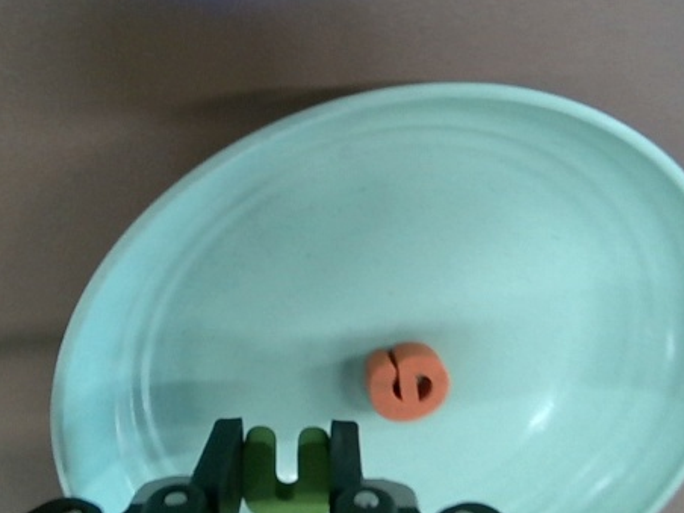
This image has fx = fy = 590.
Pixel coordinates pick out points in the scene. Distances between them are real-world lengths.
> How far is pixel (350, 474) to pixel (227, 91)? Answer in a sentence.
The straight-line distance between pixel (350, 474) and pixel (227, 91) is 9.7 cm.
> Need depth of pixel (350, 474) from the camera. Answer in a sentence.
Pixel (350, 474) lies at roughly 13.0 cm from the camera.
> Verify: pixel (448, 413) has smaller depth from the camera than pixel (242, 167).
No
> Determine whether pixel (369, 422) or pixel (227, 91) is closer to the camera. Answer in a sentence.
Of pixel (369, 422) and pixel (227, 91), the one in front from the camera's view is pixel (227, 91).
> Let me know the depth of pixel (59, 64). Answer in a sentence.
The camera depth at pixel (59, 64) is 13.9 cm.
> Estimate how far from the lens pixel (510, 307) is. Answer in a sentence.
The picture puts pixel (510, 307) at a depth of 18.5 cm.
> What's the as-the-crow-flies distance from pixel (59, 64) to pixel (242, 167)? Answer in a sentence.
A straight line from pixel (59, 64) to pixel (242, 167) would be 5.1 cm long.
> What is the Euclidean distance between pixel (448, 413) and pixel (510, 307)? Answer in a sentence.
Going straight from pixel (448, 413) to pixel (510, 307) covers 4.2 cm.
